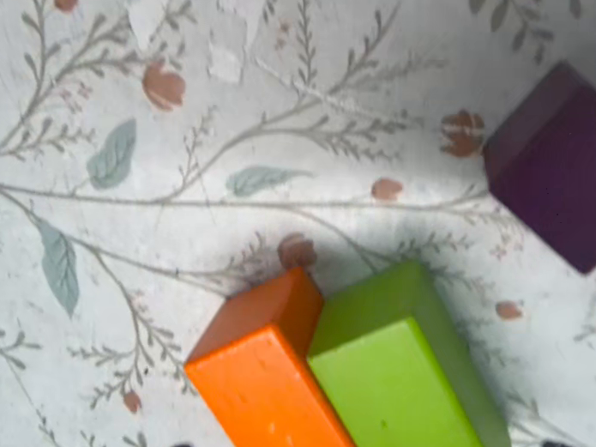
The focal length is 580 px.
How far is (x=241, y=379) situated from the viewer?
0.502 feet

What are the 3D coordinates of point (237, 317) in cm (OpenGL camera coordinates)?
(-1.5, -2.3, -16.2)

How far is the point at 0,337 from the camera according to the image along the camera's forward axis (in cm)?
20.9

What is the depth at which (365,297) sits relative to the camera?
0.158 m

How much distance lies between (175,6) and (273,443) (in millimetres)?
109

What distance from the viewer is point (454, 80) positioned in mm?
140

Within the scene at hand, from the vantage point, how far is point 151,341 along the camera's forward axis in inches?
7.67

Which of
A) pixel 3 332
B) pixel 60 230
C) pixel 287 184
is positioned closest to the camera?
pixel 287 184

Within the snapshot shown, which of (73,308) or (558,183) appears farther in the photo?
(73,308)

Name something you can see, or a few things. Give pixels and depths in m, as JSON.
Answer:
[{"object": "orange brick", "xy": [283, 415], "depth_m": 0.154}]

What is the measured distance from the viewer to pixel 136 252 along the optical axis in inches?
7.22

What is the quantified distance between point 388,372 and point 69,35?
0.387 feet

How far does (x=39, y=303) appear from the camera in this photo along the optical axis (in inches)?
7.87

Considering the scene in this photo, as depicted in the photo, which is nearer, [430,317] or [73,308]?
[430,317]

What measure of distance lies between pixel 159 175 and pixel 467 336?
99 mm

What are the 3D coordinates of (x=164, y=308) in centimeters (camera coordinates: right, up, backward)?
(-3.9, -2.3, -18.9)

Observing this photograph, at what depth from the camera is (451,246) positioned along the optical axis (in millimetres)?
157

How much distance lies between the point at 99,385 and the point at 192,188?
77 millimetres
